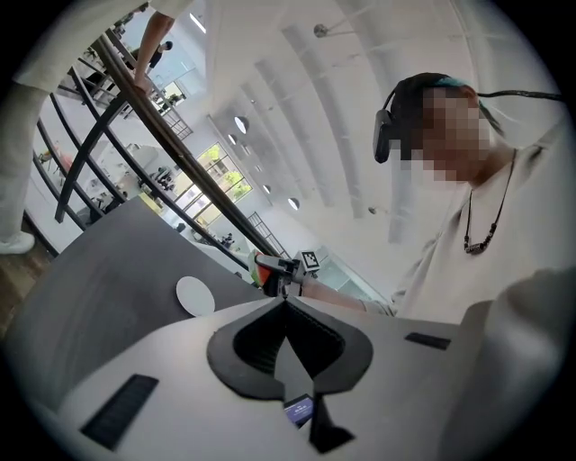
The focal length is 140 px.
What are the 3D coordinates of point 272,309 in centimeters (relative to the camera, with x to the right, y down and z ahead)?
(-1.0, 5.4, 8.6)

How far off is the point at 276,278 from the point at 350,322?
0.315 meters

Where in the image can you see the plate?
(194, 295)

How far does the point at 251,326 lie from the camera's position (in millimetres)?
66

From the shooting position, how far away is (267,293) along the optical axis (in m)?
0.359

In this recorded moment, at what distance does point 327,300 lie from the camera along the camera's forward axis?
1.135ft

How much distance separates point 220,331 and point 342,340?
0.060 meters

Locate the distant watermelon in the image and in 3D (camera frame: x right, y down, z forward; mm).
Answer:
(264, 271), at (-60, 105, 344)

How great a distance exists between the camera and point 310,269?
0.371 meters

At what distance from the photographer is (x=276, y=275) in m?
0.361

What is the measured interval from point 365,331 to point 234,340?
0.214 ft

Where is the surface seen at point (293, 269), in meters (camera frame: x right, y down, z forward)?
(0.018, 0.104, 0.362)

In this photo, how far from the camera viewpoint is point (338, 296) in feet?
1.183

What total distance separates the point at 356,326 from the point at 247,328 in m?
0.060

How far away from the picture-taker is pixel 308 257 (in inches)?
15.46

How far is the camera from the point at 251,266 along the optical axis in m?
0.341
